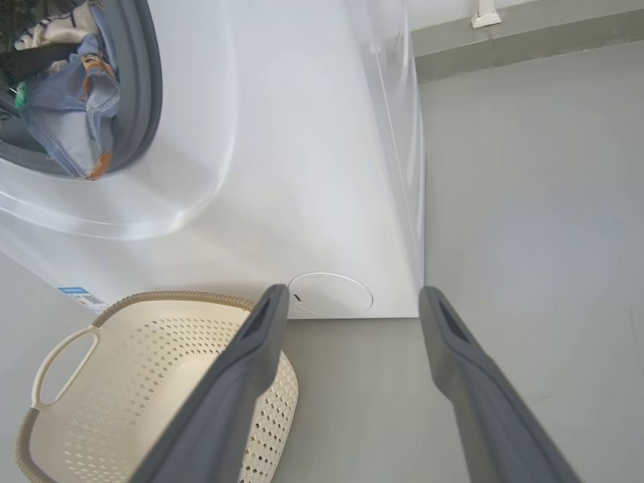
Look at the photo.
depth from camera for the point at (250, 147)
[A] 12 cm
[B] 54 cm
[C] 6 cm
[D] 25 cm
Answer: D
The point at (298, 284) to the point at (585, 341), how far?
[A] 4 cm
[B] 8 cm
[C] 33 cm
[D] 16 cm
Answer: C
Can you measure the point at (589, 439) to the point at (372, 194)?
[A] 11 cm
[B] 7 cm
[C] 19 cm
[D] 31 cm
Answer: D
does the point at (589, 439) exceed 10 cm in distance from the camera
[A] Yes
[B] No
Answer: A
Find the distance between the point at (298, 284) and the camera.
[A] 13 cm
[B] 19 cm
[C] 27 cm
[D] 39 cm
Answer: D
Hey, which is nearer the camera, the point at (92, 160) or the point at (78, 411)?
[A] the point at (78, 411)
[B] the point at (92, 160)
Answer: B
Estimate depth: the point at (585, 341).
[A] 34 cm
[B] 19 cm
[C] 11 cm
Answer: A
distance camera the point at (372, 194)
[A] 14 cm
[B] 26 cm
Answer: B
